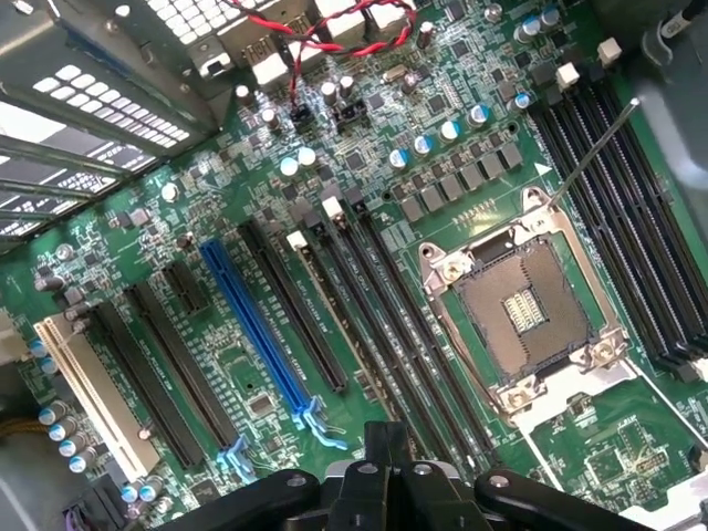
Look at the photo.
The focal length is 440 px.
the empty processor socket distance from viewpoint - 21.2 cm.
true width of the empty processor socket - 4.9 cm.
